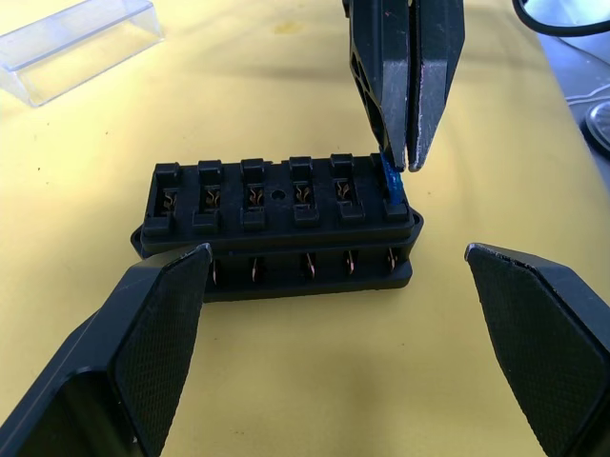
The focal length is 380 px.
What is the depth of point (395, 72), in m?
0.105
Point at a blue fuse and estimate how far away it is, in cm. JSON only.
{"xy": [393, 176], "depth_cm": 12.7}
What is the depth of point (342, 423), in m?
0.114
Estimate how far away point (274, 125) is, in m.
0.196
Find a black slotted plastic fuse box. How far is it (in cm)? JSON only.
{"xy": [301, 226], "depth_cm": 12.4}
